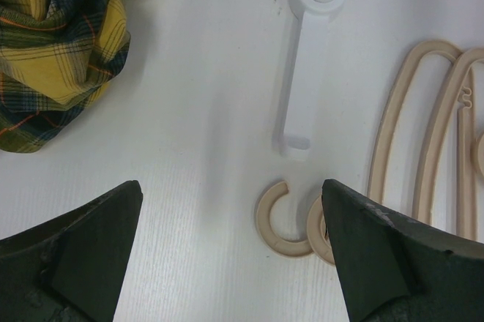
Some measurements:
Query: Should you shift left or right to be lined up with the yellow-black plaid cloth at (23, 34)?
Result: left
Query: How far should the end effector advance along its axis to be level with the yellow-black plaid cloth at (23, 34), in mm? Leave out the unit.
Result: 138
